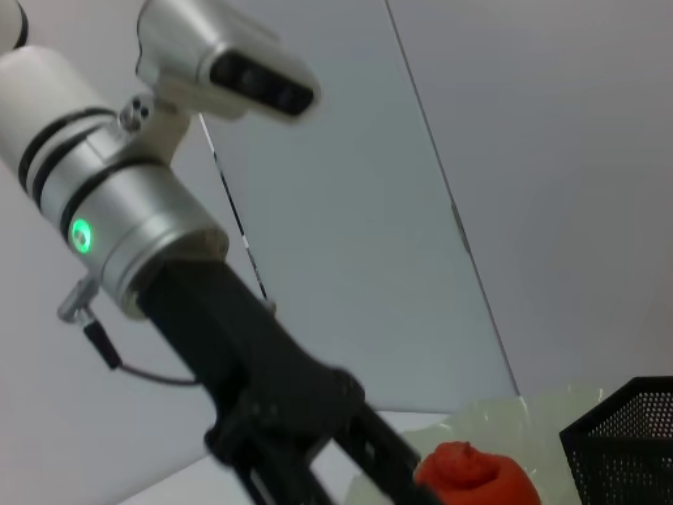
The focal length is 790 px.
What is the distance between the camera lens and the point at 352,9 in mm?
736

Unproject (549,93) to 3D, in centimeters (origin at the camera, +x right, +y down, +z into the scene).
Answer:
(16.0, -12.0, 59.5)

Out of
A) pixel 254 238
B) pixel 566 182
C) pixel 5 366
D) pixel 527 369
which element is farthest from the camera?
pixel 254 238

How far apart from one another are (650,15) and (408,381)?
0.469 metres

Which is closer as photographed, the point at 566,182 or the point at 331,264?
the point at 566,182

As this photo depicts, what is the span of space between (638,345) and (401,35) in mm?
328

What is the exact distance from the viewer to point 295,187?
35.84 inches

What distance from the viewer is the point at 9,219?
890mm

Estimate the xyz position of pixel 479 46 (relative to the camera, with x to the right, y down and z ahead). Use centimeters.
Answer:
(11.4, -16.5, 63.3)

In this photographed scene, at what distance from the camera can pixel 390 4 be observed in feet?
2.284

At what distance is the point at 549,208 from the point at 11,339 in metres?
0.601

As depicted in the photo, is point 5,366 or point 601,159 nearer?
point 601,159

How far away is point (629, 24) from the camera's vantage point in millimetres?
529

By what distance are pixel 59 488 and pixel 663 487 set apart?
732 millimetres

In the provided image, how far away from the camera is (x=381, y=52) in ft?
2.377

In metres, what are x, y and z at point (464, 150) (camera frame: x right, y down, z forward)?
(0.111, -0.088, 0.683)

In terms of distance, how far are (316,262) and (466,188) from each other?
278 millimetres

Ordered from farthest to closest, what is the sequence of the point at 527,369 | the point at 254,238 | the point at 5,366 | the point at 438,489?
the point at 254,238 > the point at 5,366 > the point at 527,369 > the point at 438,489

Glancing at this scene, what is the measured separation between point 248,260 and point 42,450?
1.106ft

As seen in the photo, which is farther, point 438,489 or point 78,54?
point 78,54

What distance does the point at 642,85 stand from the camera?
53.5cm

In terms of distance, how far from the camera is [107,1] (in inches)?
38.19

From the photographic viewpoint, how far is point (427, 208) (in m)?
0.745
